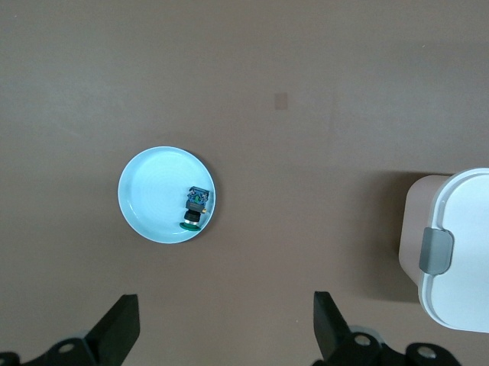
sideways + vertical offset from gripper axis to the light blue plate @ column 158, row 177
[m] 0.158 left; 0.045 up
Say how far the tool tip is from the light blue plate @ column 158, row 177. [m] 0.434
